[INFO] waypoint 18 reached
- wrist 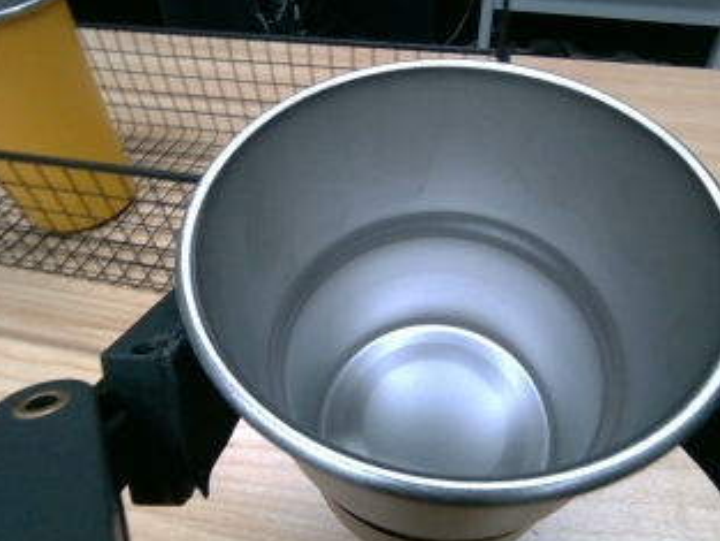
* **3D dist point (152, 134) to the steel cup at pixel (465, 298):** 32 centimeters
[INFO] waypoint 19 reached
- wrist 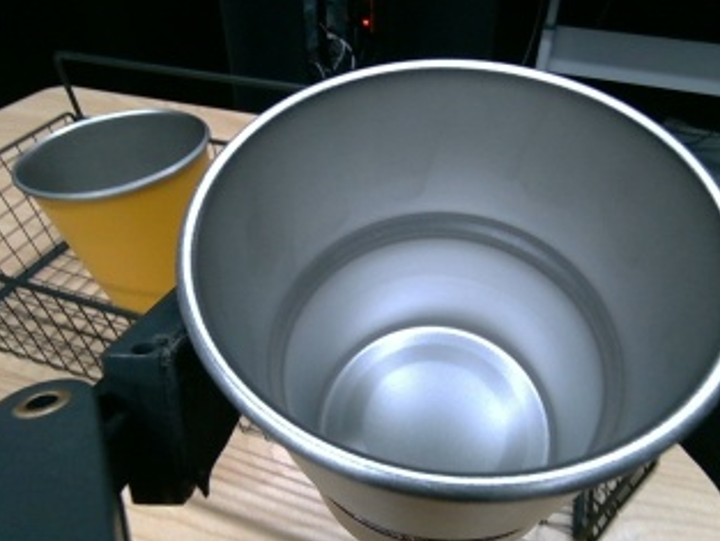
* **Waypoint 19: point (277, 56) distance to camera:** 151 centimeters
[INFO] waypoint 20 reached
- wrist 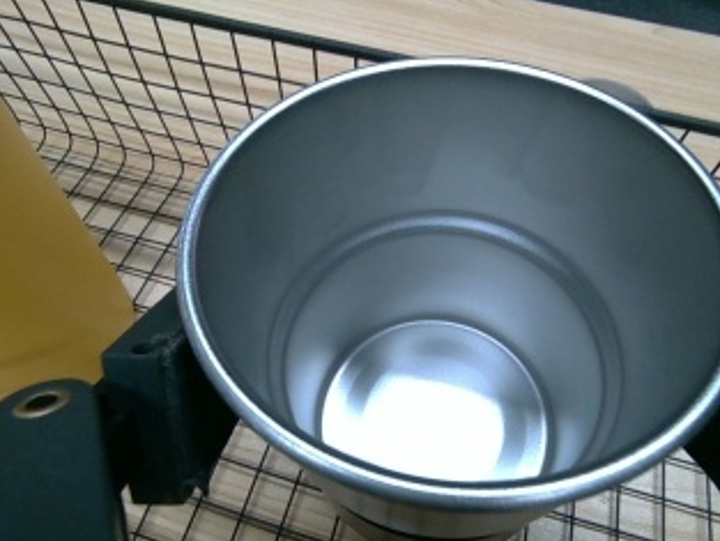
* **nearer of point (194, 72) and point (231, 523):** point (231, 523)
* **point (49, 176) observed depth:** 13 centimeters
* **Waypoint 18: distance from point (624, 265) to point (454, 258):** 4 centimeters
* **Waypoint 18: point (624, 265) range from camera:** 9 centimeters
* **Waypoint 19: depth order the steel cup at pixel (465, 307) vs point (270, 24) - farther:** point (270, 24)
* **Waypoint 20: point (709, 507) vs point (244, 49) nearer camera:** point (709, 507)
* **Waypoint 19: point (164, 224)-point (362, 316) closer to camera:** point (362, 316)
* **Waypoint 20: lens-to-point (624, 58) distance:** 25 centimeters
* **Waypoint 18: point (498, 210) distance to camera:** 11 centimeters
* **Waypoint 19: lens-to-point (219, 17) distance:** 140 centimeters
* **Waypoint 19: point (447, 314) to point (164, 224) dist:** 15 centimeters
